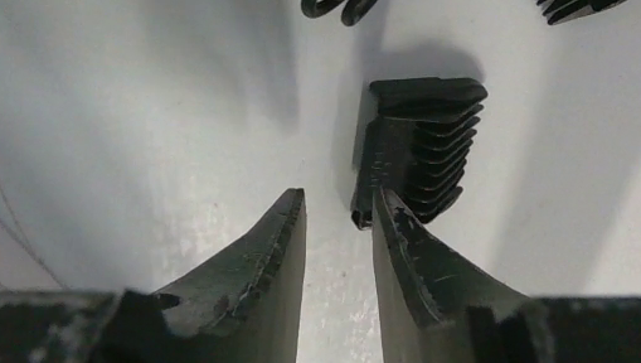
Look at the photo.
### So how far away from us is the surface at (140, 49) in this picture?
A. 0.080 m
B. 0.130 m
B

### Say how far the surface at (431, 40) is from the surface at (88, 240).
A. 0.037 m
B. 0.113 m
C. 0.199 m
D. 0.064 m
B

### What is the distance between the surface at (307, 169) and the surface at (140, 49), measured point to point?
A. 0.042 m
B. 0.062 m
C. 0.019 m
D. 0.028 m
B

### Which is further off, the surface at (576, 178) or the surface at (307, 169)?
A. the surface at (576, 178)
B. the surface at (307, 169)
A

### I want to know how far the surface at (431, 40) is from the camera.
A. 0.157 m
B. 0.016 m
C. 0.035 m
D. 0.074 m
A

